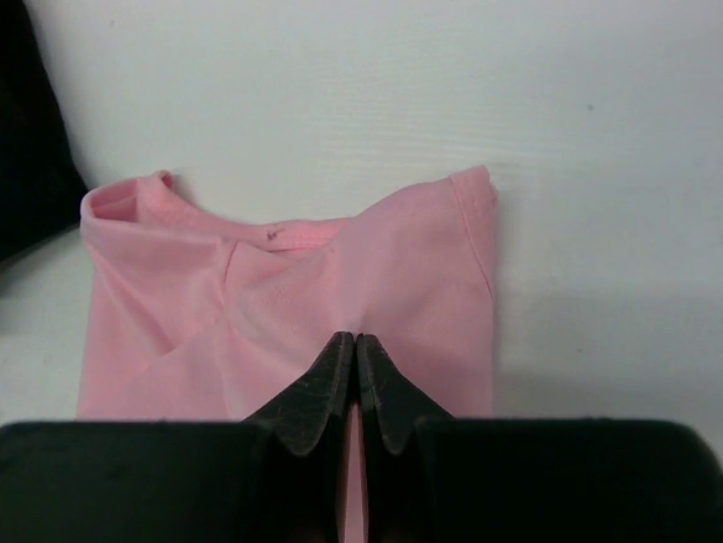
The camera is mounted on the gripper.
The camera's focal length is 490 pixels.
viewer distance to the pink shirt at [420, 277]	0.181 m
viewer distance to the surface at [587, 10]	0.194 m
viewer distance to the surface at [645, 342]	0.169 m
viewer distance to the surface at [630, 144]	0.181 m
viewer distance to the surface at [530, 339]	0.180 m
viewer distance to the surface at [569, 249]	0.181 m
lens-to-surface at [544, 203] distance	0.187 m
